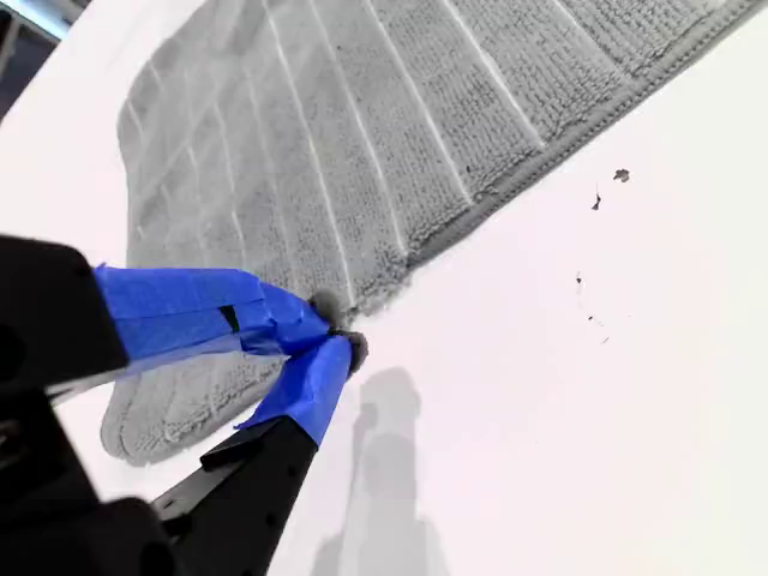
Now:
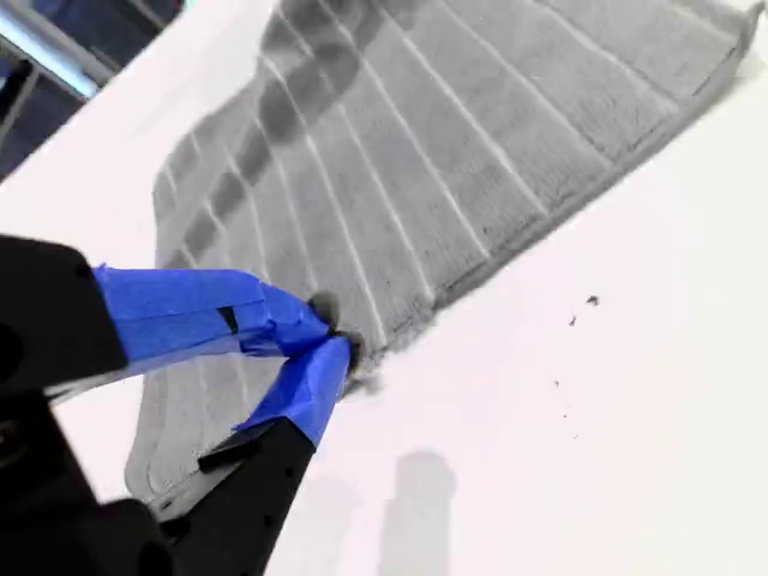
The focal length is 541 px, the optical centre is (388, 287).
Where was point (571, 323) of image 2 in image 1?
[594, 209]
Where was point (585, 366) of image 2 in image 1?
[612, 262]
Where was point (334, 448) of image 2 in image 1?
hidden
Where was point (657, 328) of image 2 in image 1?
[710, 202]
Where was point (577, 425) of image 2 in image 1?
[603, 338]
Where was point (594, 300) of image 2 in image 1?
[624, 176]
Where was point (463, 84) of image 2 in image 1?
out of view
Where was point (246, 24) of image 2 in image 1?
out of view
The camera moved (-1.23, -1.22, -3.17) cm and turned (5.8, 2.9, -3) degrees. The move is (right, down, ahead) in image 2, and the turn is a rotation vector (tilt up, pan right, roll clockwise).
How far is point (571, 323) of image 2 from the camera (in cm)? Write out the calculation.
In image 1: (594, 209)
Lens distortion: small
With the camera's turn undone = (594, 209) rotated by (-5.8, -2.9, 3) degrees = (564, 275)
Shift in y = 275 − 323 = -48 px
Pixels from centre = 275 − 287 = -12 px
Depth = (focal length × move down − pixels from centre × move ahead) / shift = (541 × (-1.22) − (-12) × (-3.17)) / (-48) = (-660.02 − 38.04) / (-48) = -698.06 / (-48) = 14.5 cm
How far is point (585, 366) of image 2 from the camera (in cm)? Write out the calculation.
In image 1: (612, 262)
Lens distortion: small
With the camera's turn undone = (612, 262) rotated by (-5.8, -2.9, 3) degrees = (580, 328)
Shift in y = 328 − 366 = -38 px
Pixels from centre = 328 − 287 = 41 px
Depth = (focal length × move down − pixels from centre × move ahead) / shift = (541 × (-1.22) − 41 × (-3.17)) / (-38) = (-660.02 − (-129.97)) / (-38) = -530.05 / (-38) = 13.9 cm
